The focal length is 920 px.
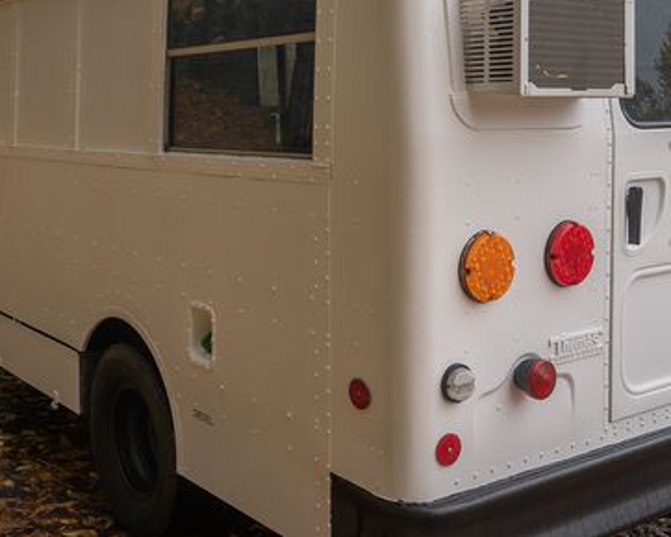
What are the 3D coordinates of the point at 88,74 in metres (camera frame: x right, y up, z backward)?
(-1.11, 0.87, -4.10)

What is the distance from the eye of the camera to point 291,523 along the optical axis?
120 inches

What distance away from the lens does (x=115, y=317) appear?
4.00 m

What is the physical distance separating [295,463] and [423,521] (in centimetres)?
55

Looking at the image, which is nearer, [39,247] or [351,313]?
[351,313]

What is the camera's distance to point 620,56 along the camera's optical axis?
8.71 feet

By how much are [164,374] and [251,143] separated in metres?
1.07

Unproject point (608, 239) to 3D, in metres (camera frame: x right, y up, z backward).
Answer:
(0.89, 0.10, -2.96)

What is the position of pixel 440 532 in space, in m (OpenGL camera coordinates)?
(0.29, -0.71, -2.61)

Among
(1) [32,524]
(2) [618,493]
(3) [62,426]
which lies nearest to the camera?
(2) [618,493]

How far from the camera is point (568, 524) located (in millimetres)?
2915

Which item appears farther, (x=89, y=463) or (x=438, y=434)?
(x=89, y=463)

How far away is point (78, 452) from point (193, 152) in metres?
2.51

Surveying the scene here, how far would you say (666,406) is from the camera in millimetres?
3199

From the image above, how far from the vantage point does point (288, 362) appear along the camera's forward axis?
117 inches

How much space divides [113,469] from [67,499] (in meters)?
0.57

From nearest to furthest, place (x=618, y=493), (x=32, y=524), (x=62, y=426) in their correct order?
(x=618, y=493), (x=32, y=524), (x=62, y=426)

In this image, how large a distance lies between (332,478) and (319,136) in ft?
3.36

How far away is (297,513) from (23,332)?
255 cm

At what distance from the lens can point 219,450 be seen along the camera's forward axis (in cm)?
336

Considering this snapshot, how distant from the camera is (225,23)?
318 centimetres

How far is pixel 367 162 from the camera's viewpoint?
8.43 feet

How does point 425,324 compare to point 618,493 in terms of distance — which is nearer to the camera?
point 425,324
